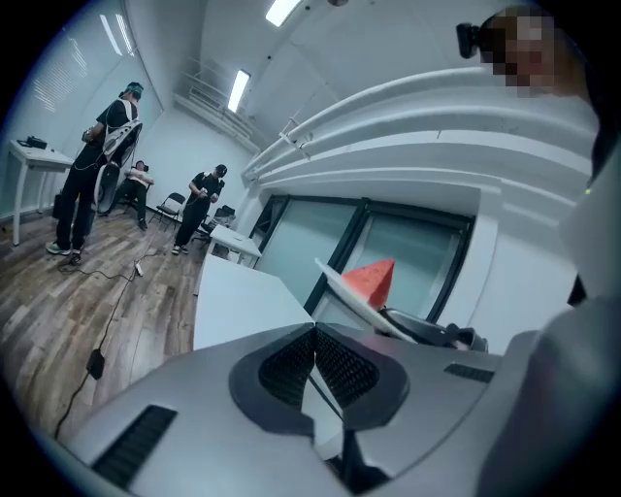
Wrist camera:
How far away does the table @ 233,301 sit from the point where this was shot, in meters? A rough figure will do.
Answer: The depth of the table @ 233,301 is 0.60 m.
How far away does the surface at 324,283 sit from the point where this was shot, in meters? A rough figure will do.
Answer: The depth of the surface at 324,283 is 1.30 m.
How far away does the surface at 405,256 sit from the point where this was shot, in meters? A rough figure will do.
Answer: The depth of the surface at 405,256 is 0.97 m.
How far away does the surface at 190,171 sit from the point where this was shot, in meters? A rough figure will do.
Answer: The depth of the surface at 190,171 is 2.65 m.
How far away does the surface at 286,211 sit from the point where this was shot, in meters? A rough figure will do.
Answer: The depth of the surface at 286,211 is 2.47 m.
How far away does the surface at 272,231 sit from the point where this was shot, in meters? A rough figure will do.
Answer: The depth of the surface at 272,231 is 2.53 m.
